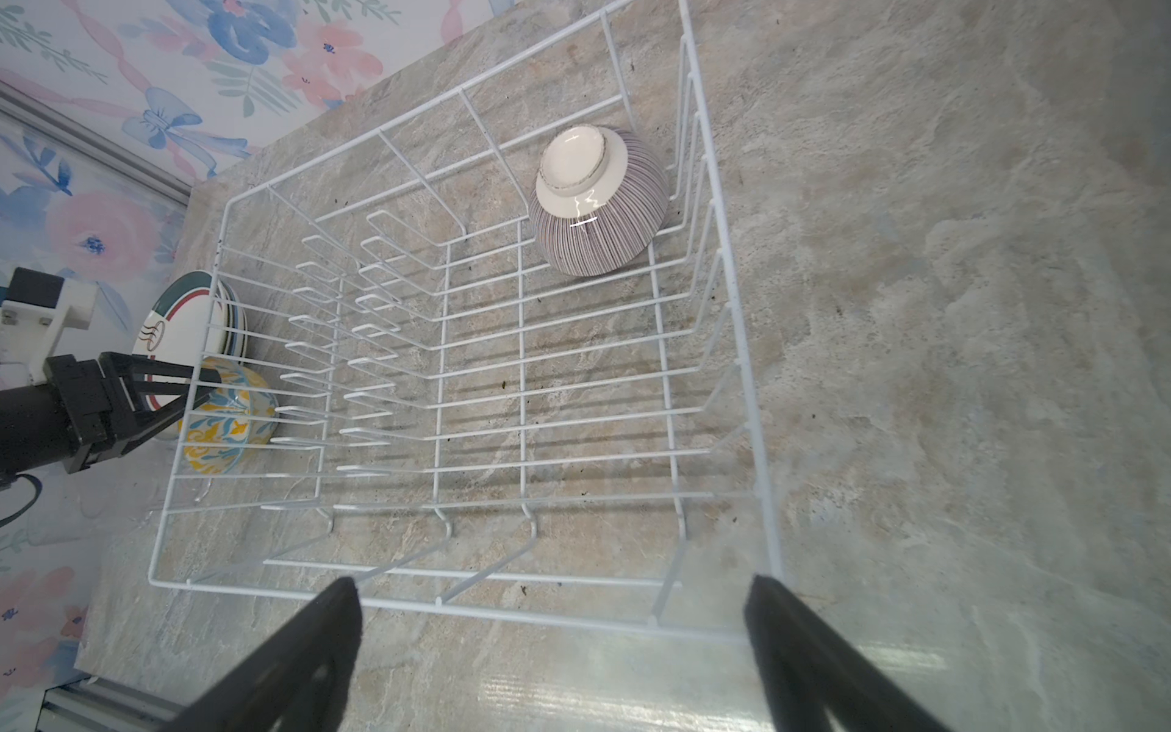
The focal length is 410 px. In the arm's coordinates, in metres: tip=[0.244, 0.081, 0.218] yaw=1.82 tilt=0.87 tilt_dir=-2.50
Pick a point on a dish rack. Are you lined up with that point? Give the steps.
Dish rack: at (514, 455)
Where the gripper would land, going straight down: (677, 541)
Offset right in the picture ≈ -0.126 m
Offset up in the picture ≈ 0.059 m
Picture right, in the arm's axes = (cos(yaw), sin(yaw)) = (cos(1.82), sin(1.82)) = (-0.247, 0.969)
Picture up, in the arm's axes = (-sin(yaw), cos(yaw)) = (-0.969, -0.247)
Move = offset right · picture right + offset up · picture up = -0.126 · (-0.247, 0.969) + 0.059 · (-0.969, -0.247) = (-0.026, -0.137) m
New position = tip + move = (0.244, 0.081) + (-0.026, -0.137) = (0.218, -0.056) m
Distance to move = √((-0.026)² + (-0.137)²) = 0.139 m
Lined up (within 0.02 m)? 0.139 ≥ 0.02, so no
